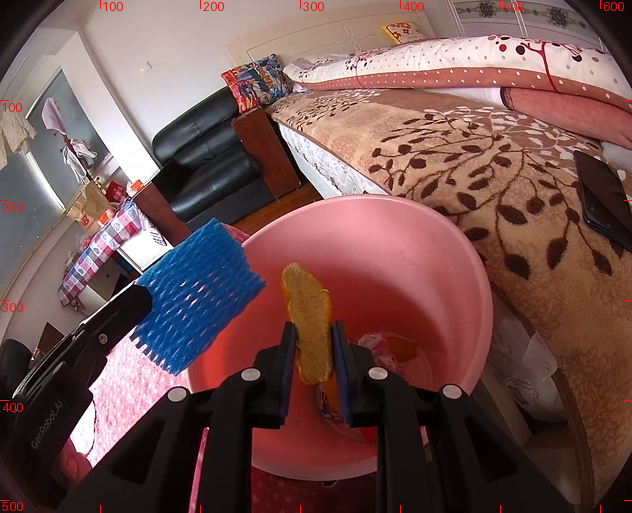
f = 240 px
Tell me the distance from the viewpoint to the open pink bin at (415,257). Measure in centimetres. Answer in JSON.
{"answer_cm": 21.0}
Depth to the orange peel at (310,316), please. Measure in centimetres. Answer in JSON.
{"answer_cm": 12.4}
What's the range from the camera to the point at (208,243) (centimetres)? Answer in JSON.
{"answer_cm": 13.4}
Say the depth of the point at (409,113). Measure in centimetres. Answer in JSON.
{"answer_cm": 35.1}
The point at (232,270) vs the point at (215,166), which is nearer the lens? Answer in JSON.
{"answer": "point at (232,270)"}
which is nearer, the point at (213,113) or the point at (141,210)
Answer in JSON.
{"answer": "point at (141,210)"}
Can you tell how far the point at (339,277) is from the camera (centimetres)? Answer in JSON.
{"answer_cm": 27.2}
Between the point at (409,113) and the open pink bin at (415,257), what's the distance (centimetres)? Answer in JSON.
{"answer_cm": 31.4}
